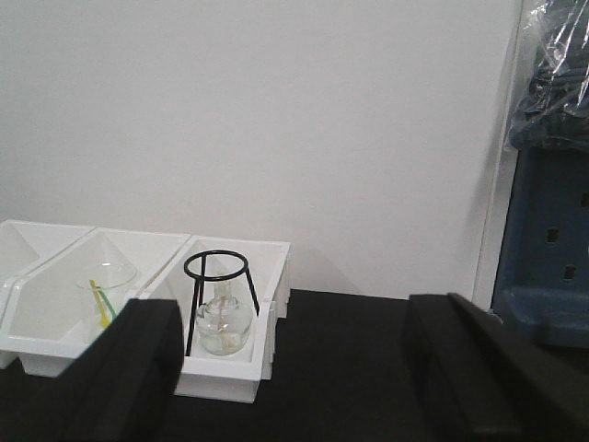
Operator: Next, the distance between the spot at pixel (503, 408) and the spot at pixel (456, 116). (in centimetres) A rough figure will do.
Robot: 64 cm
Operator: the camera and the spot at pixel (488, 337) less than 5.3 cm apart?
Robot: No
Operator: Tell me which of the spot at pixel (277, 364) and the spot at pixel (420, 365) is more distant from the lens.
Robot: The spot at pixel (277, 364)
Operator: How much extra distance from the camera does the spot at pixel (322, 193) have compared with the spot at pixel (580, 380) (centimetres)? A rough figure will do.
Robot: 65 cm
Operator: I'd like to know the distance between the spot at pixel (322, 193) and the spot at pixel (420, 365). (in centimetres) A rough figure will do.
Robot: 63 cm
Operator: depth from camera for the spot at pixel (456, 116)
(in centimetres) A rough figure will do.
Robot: 66 cm
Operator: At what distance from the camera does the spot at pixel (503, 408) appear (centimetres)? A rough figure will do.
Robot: 8 cm
